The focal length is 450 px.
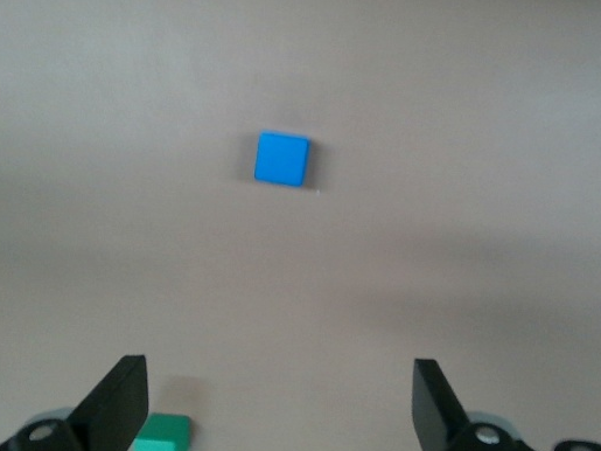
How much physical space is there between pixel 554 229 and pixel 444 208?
127mm

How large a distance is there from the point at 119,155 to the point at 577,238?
1.724 feet

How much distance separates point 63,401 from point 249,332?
25.6 centimetres

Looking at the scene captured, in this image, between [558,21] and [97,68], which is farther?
[97,68]

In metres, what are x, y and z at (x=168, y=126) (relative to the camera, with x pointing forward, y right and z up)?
(0.506, -0.148, 0.111)

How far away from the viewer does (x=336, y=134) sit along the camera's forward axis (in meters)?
0.495

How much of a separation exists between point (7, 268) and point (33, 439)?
1.752 ft

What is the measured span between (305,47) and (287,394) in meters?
0.404

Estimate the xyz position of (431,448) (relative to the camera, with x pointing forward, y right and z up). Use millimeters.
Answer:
(127, 36, -62)

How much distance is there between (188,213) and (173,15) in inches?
8.55

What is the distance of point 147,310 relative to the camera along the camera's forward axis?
1.800 feet

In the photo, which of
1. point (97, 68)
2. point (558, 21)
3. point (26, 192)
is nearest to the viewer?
point (558, 21)

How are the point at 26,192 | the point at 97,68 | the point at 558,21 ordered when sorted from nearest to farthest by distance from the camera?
1. the point at 558,21
2. the point at 97,68
3. the point at 26,192

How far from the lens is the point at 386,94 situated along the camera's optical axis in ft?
1.581

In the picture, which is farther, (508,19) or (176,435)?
(176,435)

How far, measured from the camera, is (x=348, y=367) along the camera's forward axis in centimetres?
54.4

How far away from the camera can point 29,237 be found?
542mm

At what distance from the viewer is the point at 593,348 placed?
1.698ft

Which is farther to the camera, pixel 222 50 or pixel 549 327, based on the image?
pixel 549 327

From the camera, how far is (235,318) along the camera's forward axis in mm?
543

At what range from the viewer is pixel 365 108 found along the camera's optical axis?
0.486 m

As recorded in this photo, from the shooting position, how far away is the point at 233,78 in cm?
49.1

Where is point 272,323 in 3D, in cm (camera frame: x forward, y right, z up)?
(54.0, -3.3, -11.4)
